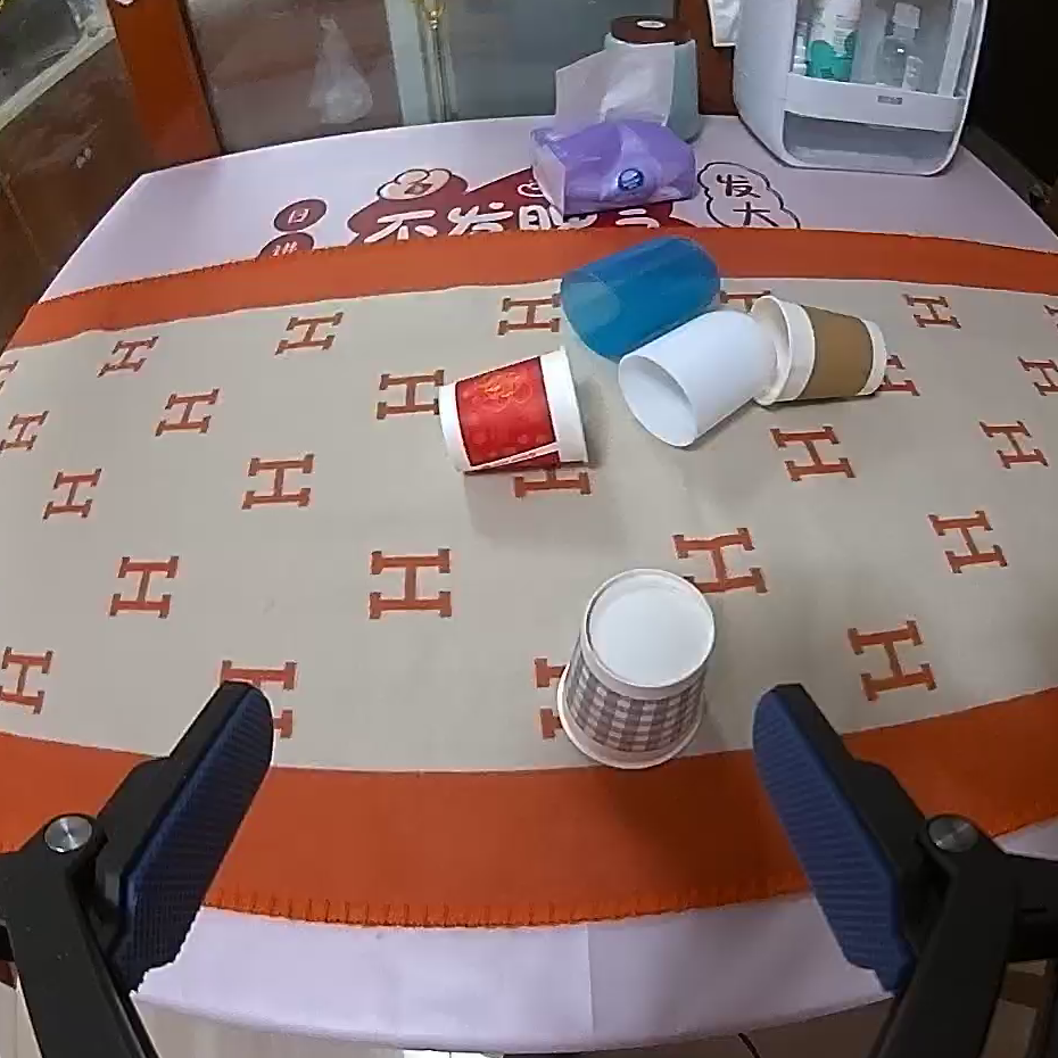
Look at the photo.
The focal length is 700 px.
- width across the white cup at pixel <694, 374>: 65 millimeters
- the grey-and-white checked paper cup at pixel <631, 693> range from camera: 273 millimeters
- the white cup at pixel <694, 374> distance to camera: 417 millimeters
